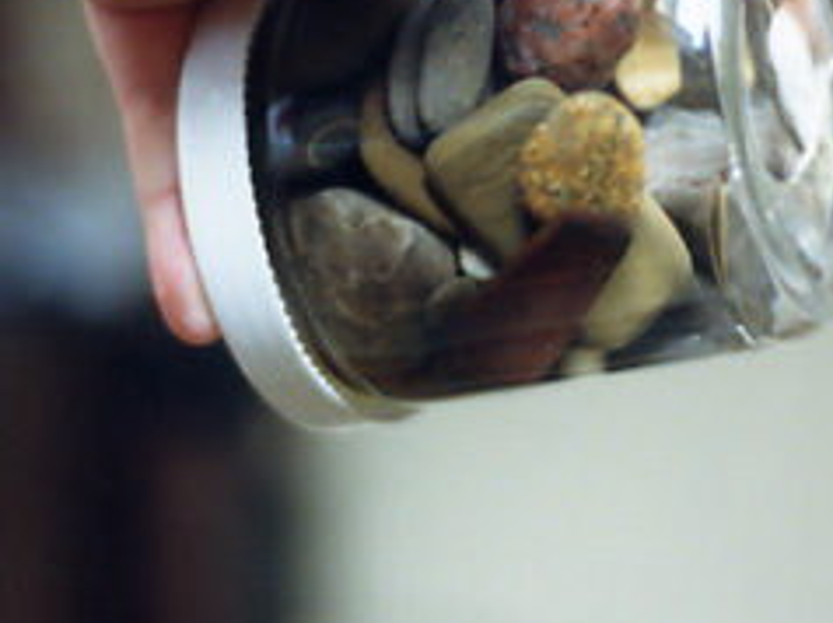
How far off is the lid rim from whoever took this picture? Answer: I'd estimate 40.3 cm.
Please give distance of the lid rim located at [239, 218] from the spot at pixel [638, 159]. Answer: I'd say 6.8 cm.
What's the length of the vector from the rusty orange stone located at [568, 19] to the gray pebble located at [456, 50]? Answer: My estimate is 1.9 cm.
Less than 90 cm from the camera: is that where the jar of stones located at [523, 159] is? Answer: yes
